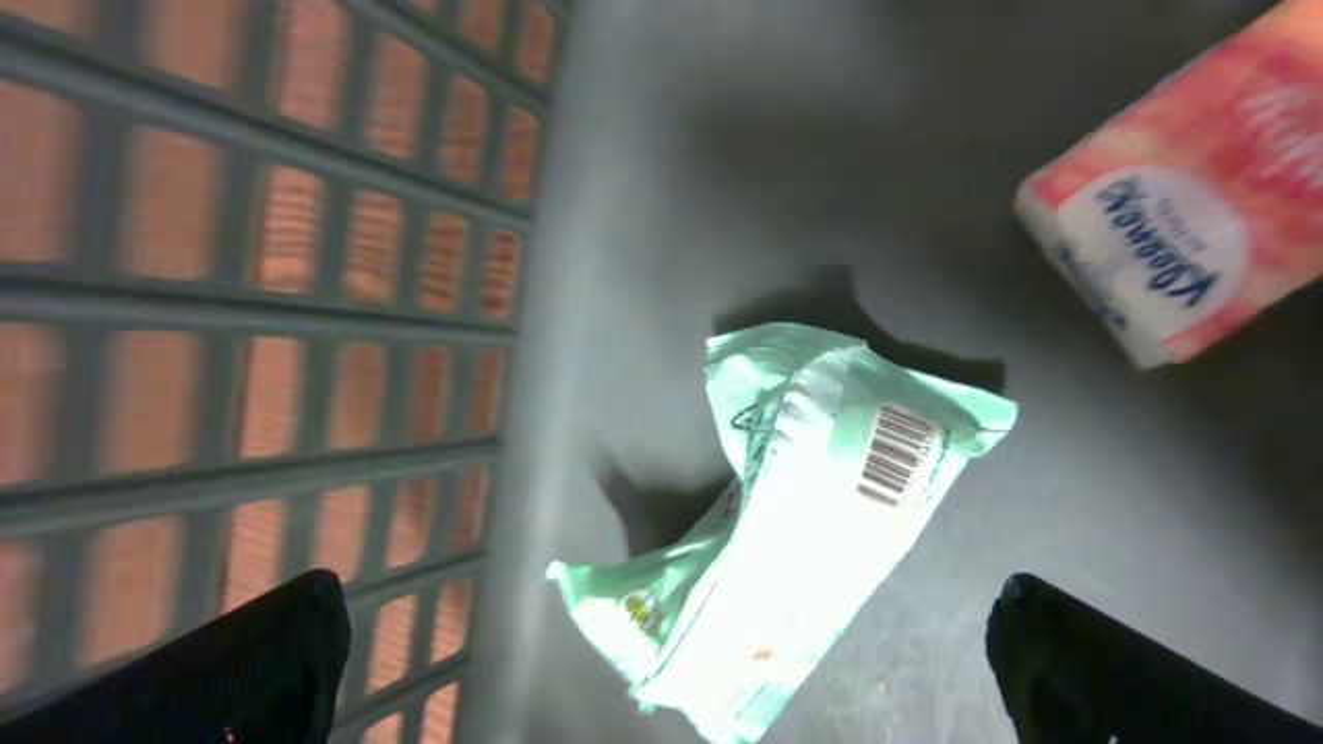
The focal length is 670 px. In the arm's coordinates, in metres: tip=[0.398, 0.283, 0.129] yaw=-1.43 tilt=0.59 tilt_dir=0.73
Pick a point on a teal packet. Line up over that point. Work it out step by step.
Teal packet: pixel (714, 618)
Spot straight below the gripper: (760, 523)
Offset right in the image ≈ -0.013 m
Offset up in the image ≈ -0.024 m
Image right, in the arm's axes = (cos(yaw), sin(yaw)) = (cos(-1.43), sin(-1.43)) = (0.140, -0.990)
Image up, in the arm's axes = (-sin(yaw), cos(yaw)) = (0.990, 0.140)
Move = offset right * image right + offset up * image up = -0.013 * (0.140, -0.990) + (-0.024) * (0.990, 0.140) = (-0.026, 0.010) m
New position = tip + move = (0.398, 0.283) + (-0.026, 0.010) = (0.372, 0.293) m
Length of the move = sqrt((-0.026)^2 + 0.010^2) = 0.028 m
Lined up already (within 0.02 m)? 0.028 >= 0.02, so no
